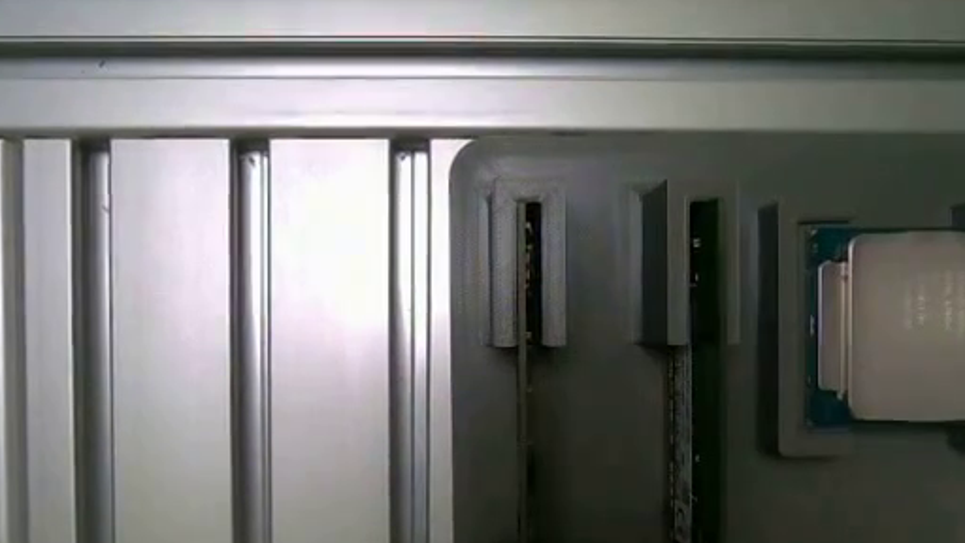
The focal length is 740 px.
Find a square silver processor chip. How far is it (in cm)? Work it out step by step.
Position in the image: (928, 336)
Edge pixels: (927, 230), (927, 421)
Span in pixels = 421 − 230 = 191 px
Real span ≈ 4.2 cm
Distance = focal length × real span ÷ span in pixels = 740 × 4.2 ÷ 191 = 16.3 cm
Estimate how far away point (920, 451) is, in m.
0.175
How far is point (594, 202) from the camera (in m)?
0.173
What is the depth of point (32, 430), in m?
0.183
